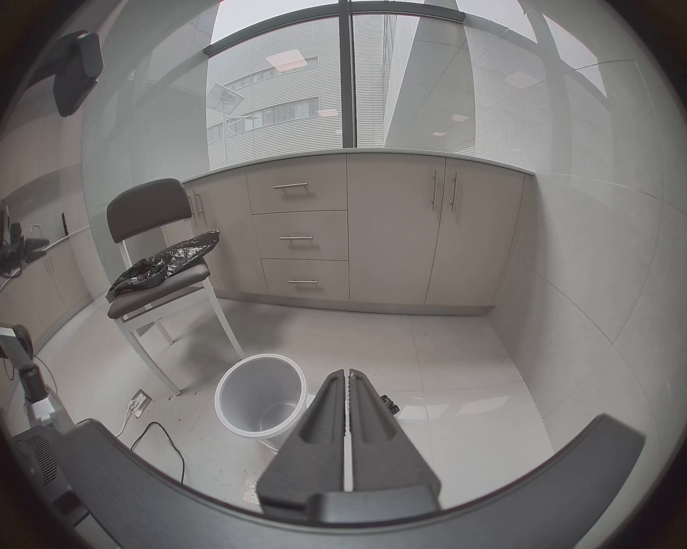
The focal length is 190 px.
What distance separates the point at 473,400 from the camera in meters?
0.513

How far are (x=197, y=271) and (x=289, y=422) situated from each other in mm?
516

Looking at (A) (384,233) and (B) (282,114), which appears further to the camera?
(B) (282,114)

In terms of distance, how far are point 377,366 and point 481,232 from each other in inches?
27.98

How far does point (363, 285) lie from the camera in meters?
0.876

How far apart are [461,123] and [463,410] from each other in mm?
1435

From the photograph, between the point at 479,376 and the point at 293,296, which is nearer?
the point at 479,376

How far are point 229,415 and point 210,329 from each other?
720mm

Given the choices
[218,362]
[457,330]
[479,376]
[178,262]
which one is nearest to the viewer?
[178,262]

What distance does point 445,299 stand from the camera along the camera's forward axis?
0.840m

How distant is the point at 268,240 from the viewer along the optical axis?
83.9 centimetres

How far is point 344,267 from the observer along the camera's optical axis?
2.779 ft

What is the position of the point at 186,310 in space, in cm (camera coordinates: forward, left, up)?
(102.8, 108.3, -24.6)

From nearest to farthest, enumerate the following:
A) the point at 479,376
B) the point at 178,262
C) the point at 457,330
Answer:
the point at 178,262 → the point at 479,376 → the point at 457,330

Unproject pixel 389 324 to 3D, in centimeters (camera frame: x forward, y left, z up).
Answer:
(92.7, -24.0, -25.3)

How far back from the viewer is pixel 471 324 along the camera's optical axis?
2.855 feet

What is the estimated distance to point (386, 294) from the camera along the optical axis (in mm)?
878

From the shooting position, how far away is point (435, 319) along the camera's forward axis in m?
0.936

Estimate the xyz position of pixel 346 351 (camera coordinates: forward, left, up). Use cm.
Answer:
(78.5, -1.3, -33.6)

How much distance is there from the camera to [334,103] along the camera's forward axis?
0.867 metres

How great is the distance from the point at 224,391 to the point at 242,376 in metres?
0.071

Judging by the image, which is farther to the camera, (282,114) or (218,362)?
(282,114)

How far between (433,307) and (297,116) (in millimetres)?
1406
